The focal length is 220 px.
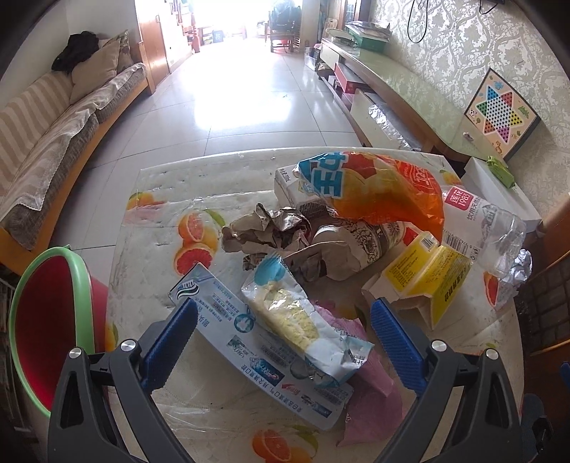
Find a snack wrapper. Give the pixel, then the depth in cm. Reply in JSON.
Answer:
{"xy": [292, 317], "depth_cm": 11.4}

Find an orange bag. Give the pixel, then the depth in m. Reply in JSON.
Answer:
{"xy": [374, 189], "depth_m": 0.136}

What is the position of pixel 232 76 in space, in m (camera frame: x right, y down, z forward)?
(-0.476, -1.460, 1.513)

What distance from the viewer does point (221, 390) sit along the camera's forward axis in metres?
0.146

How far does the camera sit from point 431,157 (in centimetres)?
30.8

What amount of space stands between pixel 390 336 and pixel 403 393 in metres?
0.129

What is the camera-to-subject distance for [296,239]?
0.167 metres

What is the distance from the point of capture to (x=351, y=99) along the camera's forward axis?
0.976 meters

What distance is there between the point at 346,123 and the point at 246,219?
1238 millimetres

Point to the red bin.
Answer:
(39, 321)

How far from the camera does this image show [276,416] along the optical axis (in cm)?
13.6

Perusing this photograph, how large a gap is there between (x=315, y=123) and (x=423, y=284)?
1161mm

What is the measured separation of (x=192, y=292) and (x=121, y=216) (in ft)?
2.927

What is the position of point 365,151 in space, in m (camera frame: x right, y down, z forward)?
(0.122, -0.134, 0.298)

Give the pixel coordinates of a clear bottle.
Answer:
[488, 228]

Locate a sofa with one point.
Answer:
[53,142]

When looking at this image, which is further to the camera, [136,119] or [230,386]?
[136,119]

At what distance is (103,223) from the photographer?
726 millimetres

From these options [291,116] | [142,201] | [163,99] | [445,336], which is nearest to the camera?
[445,336]

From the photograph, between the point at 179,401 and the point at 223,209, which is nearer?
the point at 179,401

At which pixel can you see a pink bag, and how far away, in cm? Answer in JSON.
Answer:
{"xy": [367, 388], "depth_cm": 11.4}

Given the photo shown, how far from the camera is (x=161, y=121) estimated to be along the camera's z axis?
44.34 inches

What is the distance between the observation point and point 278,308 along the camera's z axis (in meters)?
0.119
